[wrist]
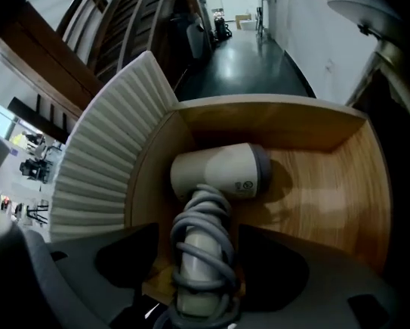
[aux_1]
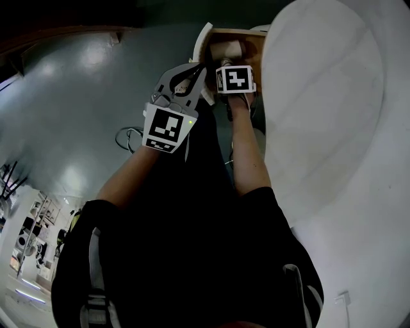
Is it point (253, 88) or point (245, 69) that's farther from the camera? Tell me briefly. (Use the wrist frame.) I'd go with point (245, 69).
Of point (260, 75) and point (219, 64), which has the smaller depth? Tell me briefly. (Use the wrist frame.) Point (260, 75) is nearer.
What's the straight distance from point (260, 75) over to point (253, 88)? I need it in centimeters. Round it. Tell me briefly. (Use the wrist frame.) Just about 29 cm.
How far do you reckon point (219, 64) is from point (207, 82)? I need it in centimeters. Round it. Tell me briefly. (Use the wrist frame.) roughly 49 cm
